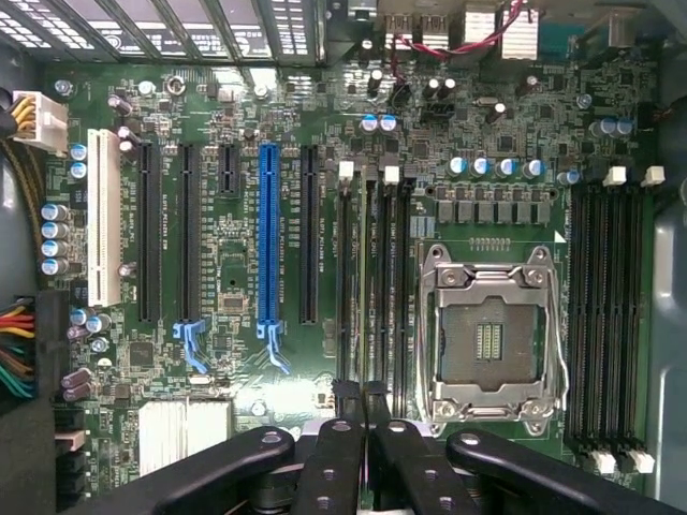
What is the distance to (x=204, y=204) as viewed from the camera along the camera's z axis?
0.218 metres

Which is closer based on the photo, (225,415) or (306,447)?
(306,447)

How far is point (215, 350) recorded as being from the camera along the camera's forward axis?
22.1 centimetres

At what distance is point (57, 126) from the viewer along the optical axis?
0.202 meters

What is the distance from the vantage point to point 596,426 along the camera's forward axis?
0.225m

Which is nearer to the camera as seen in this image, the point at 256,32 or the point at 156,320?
the point at 256,32

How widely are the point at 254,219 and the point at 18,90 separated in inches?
5.07

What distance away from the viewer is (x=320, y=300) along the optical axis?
22.2cm

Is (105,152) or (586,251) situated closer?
(105,152)

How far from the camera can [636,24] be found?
0.205 meters

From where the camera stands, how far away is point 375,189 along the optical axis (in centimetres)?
21.7

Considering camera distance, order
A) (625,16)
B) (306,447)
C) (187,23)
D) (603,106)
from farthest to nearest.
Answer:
1. (603,106)
2. (625,16)
3. (187,23)
4. (306,447)

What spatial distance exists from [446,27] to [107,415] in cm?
26.1

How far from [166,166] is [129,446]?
14.8cm

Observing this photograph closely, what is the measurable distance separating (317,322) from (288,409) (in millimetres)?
49

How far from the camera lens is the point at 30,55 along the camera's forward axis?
20.7 centimetres

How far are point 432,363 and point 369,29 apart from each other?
0.567ft

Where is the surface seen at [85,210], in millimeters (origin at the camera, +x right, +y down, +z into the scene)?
(-132, -27, 215)

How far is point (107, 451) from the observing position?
220 mm

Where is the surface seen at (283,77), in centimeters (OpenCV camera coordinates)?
(-3.0, -9.6, 21.8)

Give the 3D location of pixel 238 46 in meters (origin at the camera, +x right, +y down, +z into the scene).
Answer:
(-0.049, -0.102, 0.199)

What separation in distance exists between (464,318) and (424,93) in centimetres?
11.8

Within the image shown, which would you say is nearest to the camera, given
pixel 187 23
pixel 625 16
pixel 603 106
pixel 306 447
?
pixel 306 447
